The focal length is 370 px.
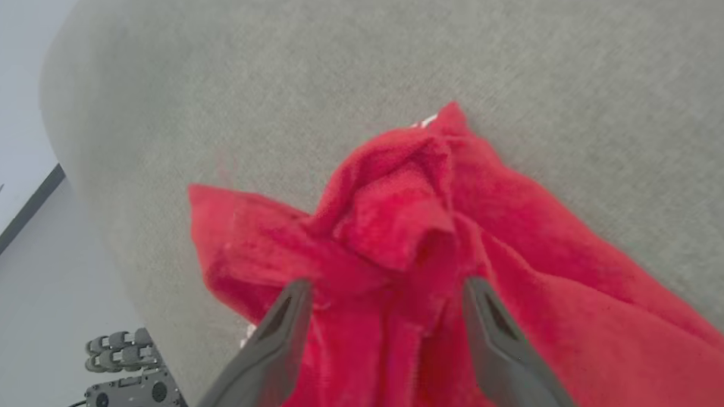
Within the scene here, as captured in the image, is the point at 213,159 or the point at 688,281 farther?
the point at 213,159

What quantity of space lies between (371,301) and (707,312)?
12.8cm

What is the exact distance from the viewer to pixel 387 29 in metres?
0.223

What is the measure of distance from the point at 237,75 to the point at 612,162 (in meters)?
0.229

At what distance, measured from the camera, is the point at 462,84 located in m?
0.196

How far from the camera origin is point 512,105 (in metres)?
0.183

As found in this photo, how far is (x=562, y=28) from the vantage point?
18.8 centimetres

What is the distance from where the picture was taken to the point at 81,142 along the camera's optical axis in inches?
13.21

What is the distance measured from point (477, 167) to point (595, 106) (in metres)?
0.067

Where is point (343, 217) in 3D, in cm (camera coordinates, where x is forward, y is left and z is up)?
(13.0, 0.6, -0.5)

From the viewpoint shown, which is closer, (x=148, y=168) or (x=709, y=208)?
(x=709, y=208)

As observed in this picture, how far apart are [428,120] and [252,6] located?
166 mm

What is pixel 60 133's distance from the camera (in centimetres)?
35.7

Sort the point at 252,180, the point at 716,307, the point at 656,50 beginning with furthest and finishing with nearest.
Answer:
the point at 252,180 > the point at 656,50 > the point at 716,307

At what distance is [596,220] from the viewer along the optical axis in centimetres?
15.4

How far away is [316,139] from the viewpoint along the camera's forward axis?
220 millimetres

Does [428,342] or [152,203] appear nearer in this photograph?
[428,342]

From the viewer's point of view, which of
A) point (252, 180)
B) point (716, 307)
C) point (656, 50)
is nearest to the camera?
point (716, 307)

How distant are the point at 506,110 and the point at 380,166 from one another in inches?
3.47

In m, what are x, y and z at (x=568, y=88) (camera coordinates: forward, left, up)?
(0.177, -0.099, 0.055)

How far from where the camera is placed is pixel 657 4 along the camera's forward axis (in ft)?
0.580

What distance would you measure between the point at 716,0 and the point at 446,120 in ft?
0.459

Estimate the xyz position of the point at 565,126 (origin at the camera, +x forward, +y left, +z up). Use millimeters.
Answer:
(171, -95, 36)
